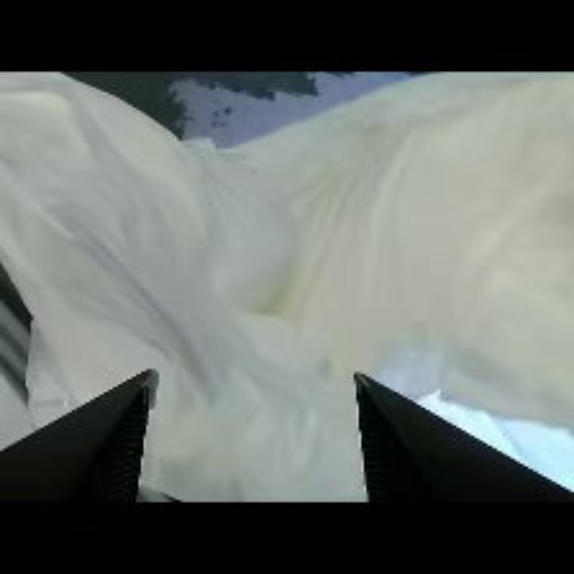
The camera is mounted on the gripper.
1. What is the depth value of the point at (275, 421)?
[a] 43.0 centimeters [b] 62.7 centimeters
[a]
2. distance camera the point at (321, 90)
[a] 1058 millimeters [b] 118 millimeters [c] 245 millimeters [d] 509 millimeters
[d]
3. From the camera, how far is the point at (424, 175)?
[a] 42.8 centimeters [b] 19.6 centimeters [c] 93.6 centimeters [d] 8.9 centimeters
[a]
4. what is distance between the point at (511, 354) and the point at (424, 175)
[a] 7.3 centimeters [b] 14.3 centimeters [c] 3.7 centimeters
[b]
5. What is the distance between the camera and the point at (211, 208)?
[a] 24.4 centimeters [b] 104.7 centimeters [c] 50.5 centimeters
[c]
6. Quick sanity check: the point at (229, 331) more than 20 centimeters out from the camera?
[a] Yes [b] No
[a]
